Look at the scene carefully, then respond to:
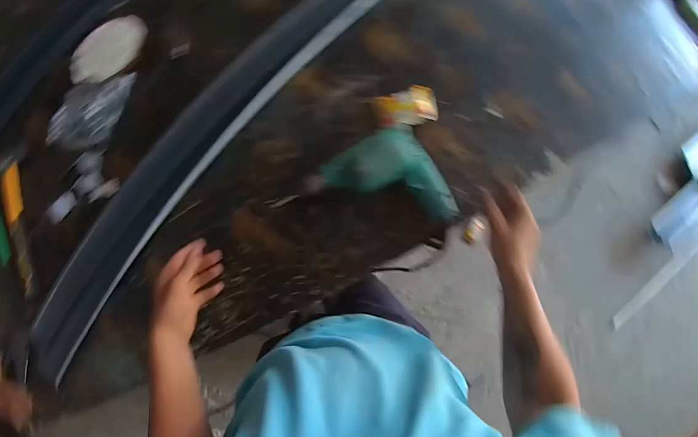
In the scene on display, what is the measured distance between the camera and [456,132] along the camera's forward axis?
603 mm

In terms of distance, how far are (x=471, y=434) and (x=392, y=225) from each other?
36.9 cm

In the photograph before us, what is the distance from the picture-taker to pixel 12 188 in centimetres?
50.1

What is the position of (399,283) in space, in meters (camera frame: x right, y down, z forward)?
(0.182, 0.233, 1.347)

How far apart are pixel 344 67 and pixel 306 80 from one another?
71 mm

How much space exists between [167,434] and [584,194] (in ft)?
5.036

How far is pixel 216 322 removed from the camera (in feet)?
1.796

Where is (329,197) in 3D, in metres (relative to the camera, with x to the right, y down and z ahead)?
(-0.029, -0.031, 0.570)

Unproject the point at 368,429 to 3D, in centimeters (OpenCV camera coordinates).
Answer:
(1.5, 15.8, 25.6)

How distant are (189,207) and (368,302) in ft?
1.087

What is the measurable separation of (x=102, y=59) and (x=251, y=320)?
55.0 centimetres

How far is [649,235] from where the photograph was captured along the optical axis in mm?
1294

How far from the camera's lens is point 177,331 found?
422 mm

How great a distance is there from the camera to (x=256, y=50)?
1.791 feet

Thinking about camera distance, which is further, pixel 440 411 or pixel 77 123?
pixel 77 123

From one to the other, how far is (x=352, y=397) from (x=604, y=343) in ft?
5.324

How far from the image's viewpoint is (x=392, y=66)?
1.972 feet

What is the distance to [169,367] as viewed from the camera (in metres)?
0.385

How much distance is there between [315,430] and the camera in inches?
10.23
